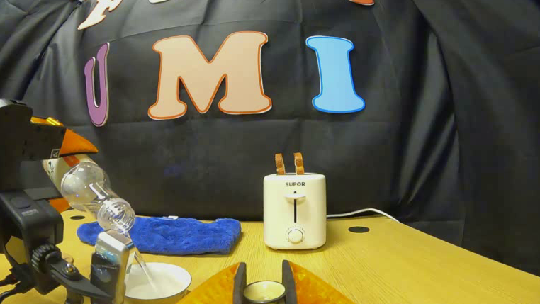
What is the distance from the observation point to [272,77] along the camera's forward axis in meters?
0.71

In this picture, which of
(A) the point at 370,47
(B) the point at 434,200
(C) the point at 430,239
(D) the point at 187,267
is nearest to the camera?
(D) the point at 187,267

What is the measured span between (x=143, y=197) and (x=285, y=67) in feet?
2.31

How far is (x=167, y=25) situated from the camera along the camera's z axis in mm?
713

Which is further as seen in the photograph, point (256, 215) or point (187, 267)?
point (256, 215)

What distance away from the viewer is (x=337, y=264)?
1.150 ft

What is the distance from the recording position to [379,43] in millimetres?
705

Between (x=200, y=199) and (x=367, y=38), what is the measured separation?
900mm

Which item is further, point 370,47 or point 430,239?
point 370,47

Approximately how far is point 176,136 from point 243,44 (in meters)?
0.43

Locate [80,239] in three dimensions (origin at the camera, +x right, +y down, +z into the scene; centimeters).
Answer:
(-44.8, 22.2, 35.7)

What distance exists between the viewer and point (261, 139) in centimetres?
70.3

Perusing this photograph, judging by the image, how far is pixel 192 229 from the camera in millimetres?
491

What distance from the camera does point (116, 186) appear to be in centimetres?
68.9

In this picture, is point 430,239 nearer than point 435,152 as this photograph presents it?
Yes

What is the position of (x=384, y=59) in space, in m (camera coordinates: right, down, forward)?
(0.414, -0.387, 0.692)

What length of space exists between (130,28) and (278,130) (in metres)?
0.83

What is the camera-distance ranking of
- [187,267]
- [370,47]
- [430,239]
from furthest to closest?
[370,47] → [430,239] → [187,267]

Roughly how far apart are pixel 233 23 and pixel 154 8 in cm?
41.0

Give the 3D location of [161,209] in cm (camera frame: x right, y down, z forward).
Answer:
(-37.9, 22.3, 70.8)

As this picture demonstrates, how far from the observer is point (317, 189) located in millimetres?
440

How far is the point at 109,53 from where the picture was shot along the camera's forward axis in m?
0.69

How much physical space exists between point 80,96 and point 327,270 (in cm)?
109.6
